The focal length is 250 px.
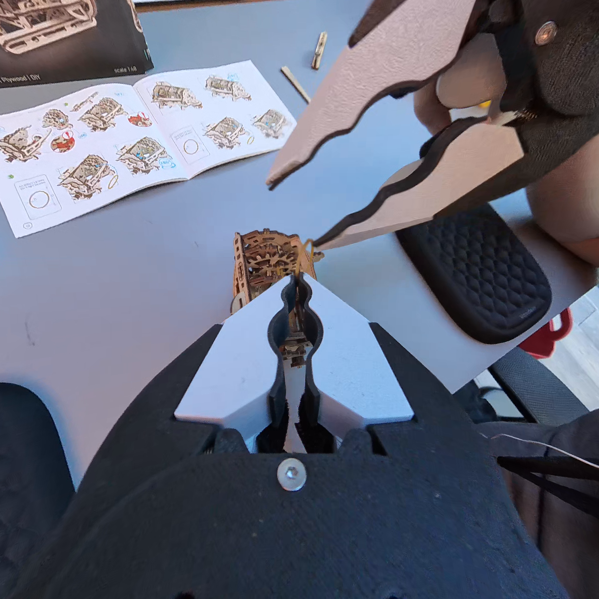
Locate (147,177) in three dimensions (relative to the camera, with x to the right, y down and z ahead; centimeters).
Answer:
(-14.8, -11.9, 24.4)

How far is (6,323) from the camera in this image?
19.3 cm

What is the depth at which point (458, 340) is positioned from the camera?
0.829 feet

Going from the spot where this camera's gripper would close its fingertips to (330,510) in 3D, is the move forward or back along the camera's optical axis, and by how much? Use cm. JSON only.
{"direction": "back", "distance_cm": 10.8}

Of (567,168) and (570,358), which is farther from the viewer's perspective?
(570,358)

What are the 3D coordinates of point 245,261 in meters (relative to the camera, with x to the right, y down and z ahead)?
(-0.036, -0.026, 0.171)

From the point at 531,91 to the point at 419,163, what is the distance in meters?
0.052

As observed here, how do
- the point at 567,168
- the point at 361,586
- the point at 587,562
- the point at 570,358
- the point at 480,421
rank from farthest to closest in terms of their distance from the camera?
the point at 570,358, the point at 480,421, the point at 567,168, the point at 587,562, the point at 361,586

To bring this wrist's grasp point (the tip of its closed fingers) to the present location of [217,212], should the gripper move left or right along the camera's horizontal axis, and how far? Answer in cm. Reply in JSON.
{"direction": "left", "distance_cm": 8.2}

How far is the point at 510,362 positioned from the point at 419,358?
26.8cm

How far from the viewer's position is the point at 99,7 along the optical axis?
236 millimetres

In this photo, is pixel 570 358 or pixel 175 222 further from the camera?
pixel 570 358

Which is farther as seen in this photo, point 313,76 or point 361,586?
point 313,76

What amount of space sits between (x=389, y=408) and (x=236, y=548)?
0.044 m

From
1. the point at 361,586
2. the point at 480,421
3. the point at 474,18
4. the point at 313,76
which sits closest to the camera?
the point at 361,586

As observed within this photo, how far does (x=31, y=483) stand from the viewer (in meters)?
0.153

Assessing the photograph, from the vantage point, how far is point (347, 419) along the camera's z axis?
6.5 cm

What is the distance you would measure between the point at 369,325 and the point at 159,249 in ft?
0.704

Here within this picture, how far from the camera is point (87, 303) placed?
0.681 feet

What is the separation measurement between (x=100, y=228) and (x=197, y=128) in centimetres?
14.8

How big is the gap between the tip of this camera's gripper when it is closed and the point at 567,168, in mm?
297

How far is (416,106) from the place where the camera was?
14.6 cm

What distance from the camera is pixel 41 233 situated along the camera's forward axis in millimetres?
219

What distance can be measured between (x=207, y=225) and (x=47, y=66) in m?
0.234

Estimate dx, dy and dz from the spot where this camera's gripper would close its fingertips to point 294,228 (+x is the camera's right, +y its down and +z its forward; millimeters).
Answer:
(-5, -60, 109)

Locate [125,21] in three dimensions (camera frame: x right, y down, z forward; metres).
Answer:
(-0.174, -0.277, 0.251)

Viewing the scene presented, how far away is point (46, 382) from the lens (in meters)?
0.186
